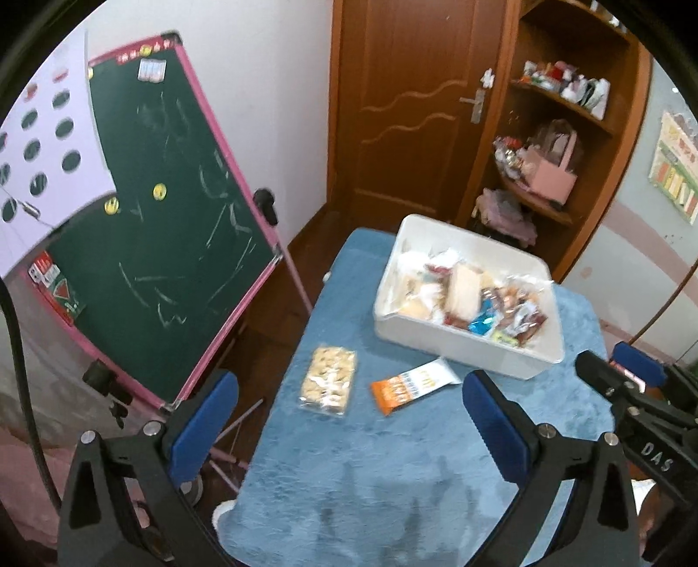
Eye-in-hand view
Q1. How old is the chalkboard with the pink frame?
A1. The photo can't show the chalkboard's age, so I can't tell.

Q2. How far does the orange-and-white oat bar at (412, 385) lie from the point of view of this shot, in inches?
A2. The distance between the lens and the orange-and-white oat bar at (412, 385) is 14.0 inches.

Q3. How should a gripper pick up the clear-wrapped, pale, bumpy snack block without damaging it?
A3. Grip it gently by its opposite sides with light, even pressure, as it may crumble if squeezed hard.

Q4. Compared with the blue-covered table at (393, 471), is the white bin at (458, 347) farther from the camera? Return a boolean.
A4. True

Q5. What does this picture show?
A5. A room seen past dark gripper parts with blue pads, with wrapped snacks and a filled white container on a blue-covered table, a chalkboard on the left, and a brown door and corner shelves behind.

